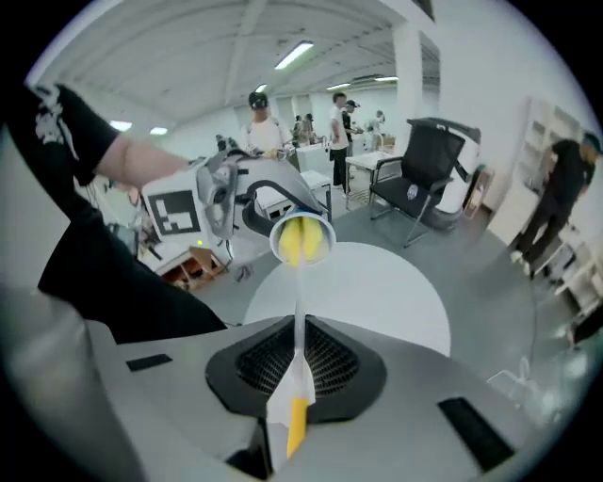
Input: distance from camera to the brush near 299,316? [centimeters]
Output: 10.4cm
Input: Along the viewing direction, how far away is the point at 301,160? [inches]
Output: 132.8in
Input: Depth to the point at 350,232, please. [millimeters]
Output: 1416mm
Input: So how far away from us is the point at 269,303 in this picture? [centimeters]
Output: 36.5cm
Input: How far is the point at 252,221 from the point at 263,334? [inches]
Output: 5.8in
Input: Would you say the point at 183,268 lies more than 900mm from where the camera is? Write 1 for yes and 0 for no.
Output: 1
